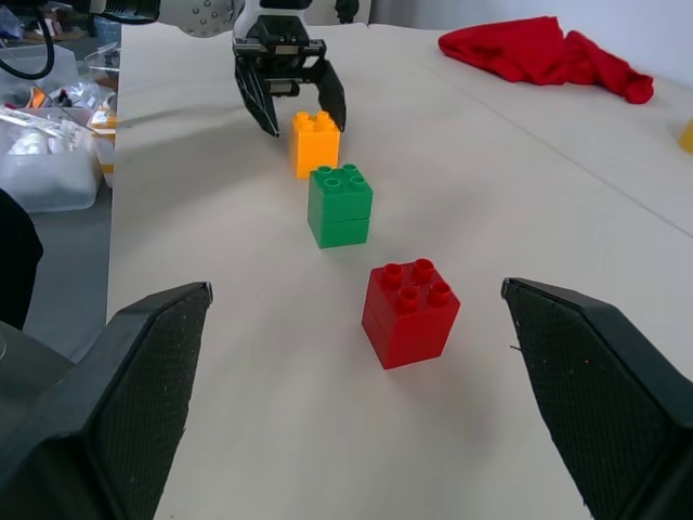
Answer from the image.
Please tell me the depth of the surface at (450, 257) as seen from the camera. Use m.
0.27 m

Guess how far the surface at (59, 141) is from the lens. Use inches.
53 in

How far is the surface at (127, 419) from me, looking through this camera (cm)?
6 cm

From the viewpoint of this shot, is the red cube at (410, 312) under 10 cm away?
no

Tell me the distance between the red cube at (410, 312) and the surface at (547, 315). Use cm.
10 cm

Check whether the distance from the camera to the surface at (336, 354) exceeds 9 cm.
yes

